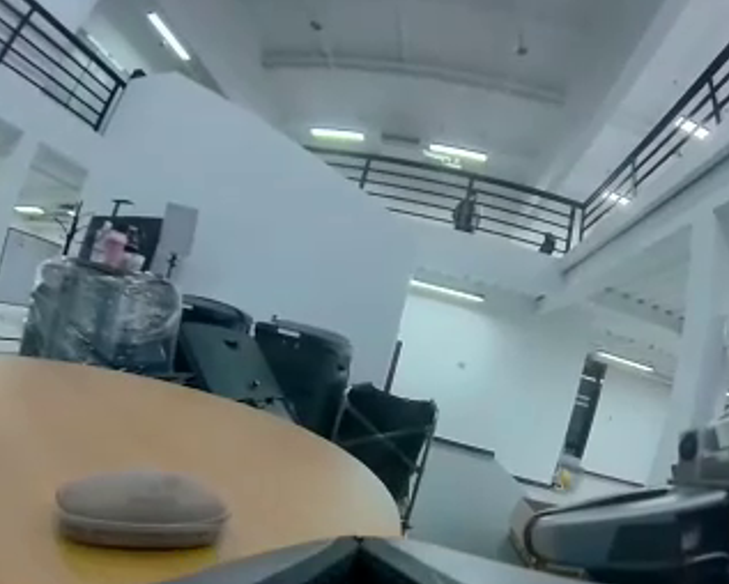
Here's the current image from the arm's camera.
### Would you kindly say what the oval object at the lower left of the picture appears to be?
A grey zip-up case

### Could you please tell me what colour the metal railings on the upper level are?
Black

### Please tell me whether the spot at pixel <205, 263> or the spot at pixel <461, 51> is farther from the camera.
The spot at pixel <461, 51>.

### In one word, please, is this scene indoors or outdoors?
Indoors

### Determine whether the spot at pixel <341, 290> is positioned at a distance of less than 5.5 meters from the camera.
yes

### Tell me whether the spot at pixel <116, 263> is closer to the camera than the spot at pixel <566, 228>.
yes

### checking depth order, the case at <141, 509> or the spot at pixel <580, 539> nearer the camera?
The spot at pixel <580, 539> is closest.

